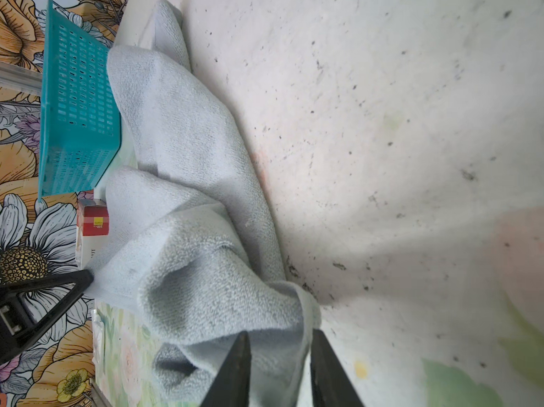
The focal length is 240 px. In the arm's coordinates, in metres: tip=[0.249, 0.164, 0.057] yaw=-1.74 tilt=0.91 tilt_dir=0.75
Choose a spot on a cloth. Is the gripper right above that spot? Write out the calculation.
Cloth: at (196, 239)
Going straight down, the gripper lands at: (340, 309)
Error right in the image ≈ -0.060 m
Error up in the image ≈ 0.034 m
Image right, in the arm's axes = (cos(yaw), sin(yaw)) = (cos(-1.74), sin(-1.74)) = (-0.168, -0.986)
Image up, in the arm's axes = (-sin(yaw), cos(yaw)) = (0.986, -0.168)
Move = error right · image right + error up · image up = -0.060 · (-0.168, -0.986) + 0.034 · (0.986, -0.168) = (0.044, 0.053) m
Goal = tip + move = (0.249, 0.164) + (0.044, 0.053) = (0.293, 0.217) m
Length of the move = √(0.044² + 0.053²) = 0.069 m
Lined up (within 0.02 m)? 0.069 ≥ 0.02, so no
